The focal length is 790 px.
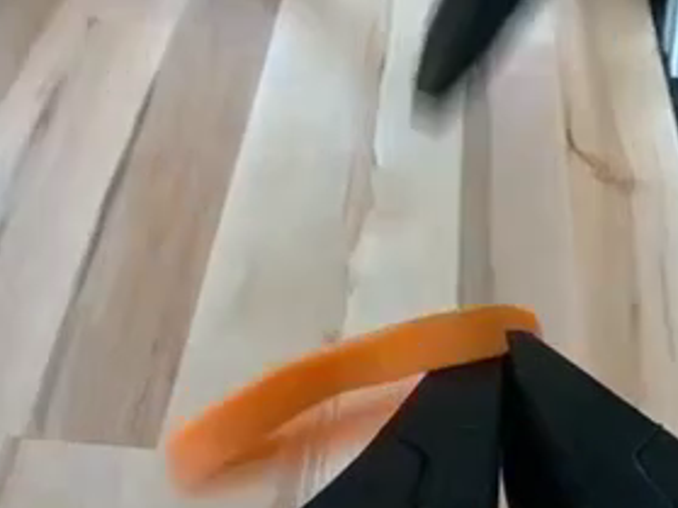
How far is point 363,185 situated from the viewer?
0.305m

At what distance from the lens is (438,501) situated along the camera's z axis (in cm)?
6.2

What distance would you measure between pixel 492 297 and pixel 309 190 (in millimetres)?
82

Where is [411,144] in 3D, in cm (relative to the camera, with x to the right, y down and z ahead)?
(3.0, -4.5, 32.0)

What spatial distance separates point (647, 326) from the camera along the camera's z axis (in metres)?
0.265

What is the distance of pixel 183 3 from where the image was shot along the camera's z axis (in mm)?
376

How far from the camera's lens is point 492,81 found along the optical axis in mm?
345

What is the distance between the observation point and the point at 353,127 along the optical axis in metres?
0.326

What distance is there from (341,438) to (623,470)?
0.594 feet

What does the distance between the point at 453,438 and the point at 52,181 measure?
26.5 centimetres

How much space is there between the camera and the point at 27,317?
269 millimetres

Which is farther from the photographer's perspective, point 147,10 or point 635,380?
point 147,10

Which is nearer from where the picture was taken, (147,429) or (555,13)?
(147,429)

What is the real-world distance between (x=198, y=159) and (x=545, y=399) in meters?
0.250

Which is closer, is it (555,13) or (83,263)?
(83,263)

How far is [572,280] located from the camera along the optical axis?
27.7 centimetres

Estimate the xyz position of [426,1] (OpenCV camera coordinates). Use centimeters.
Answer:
(4.4, -12.4, 38.1)

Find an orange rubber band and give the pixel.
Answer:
[346,382]
